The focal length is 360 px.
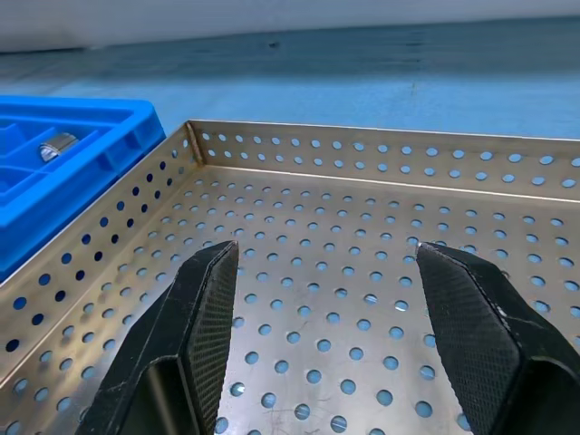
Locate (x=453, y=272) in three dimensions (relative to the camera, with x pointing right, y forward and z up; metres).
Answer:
(0.039, 0.082, -0.012)

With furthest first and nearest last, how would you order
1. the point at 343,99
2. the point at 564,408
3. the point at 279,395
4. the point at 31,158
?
the point at 343,99, the point at 31,158, the point at 279,395, the point at 564,408

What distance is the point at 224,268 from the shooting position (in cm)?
8.5

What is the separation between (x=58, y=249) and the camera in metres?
0.191

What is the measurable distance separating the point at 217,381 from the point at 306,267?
5.04 inches

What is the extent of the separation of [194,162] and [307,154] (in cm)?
9.6

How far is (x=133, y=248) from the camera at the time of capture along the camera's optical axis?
0.233 metres

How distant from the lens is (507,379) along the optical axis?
2.40 inches

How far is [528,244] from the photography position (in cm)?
18.6

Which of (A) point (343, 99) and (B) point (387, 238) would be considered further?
(A) point (343, 99)

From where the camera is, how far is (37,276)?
0.600 feet

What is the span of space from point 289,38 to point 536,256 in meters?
0.441

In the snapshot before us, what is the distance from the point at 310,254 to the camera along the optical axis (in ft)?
0.681

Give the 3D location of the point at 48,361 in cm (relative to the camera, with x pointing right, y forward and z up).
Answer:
(-12.1, 18.0, -7.2)

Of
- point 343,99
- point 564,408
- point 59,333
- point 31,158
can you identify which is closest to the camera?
point 564,408

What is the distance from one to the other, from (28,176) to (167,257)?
13.5 cm

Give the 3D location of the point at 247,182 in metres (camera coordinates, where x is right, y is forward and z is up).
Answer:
(-0.028, 0.269, 0.027)

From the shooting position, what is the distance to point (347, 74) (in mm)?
377

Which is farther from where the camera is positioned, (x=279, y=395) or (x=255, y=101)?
(x=255, y=101)

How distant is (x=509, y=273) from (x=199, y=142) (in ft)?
0.747

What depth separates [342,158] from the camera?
247 millimetres

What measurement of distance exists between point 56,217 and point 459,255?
0.668 ft

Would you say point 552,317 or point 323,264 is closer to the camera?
point 552,317
